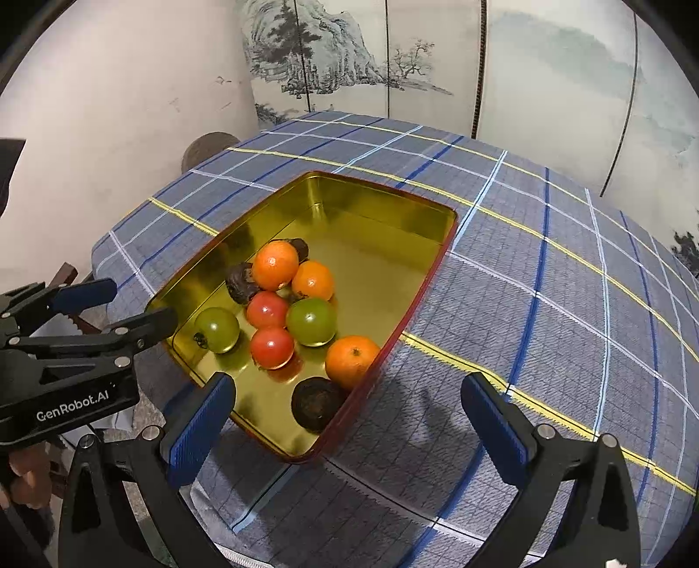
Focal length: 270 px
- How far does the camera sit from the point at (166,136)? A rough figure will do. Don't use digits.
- One thousand one hundred seven millimetres
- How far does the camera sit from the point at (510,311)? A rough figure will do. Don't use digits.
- Two hundred eight millimetres
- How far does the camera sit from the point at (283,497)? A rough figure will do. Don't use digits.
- One hundred thirty-three millimetres
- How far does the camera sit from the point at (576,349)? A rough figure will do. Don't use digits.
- One hundred seventy-seven millimetres
